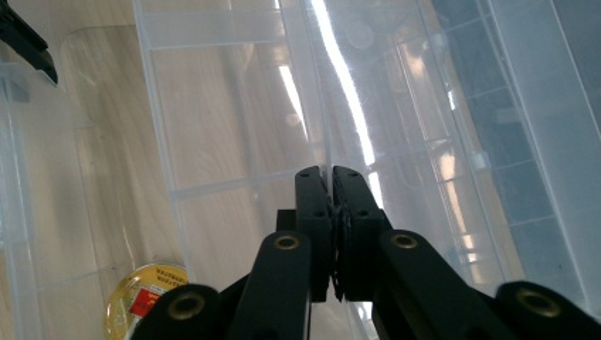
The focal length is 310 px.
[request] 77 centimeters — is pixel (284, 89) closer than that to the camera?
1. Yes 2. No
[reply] 1
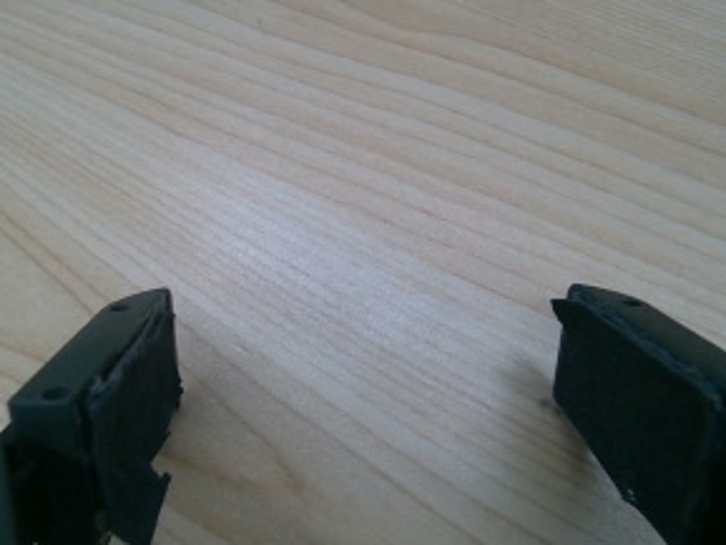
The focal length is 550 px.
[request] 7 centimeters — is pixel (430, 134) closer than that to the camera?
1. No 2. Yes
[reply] 1
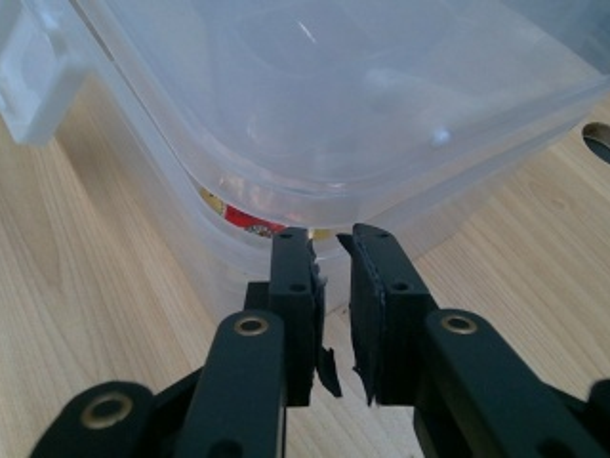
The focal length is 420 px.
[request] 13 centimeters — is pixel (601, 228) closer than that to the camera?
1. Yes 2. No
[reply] 2
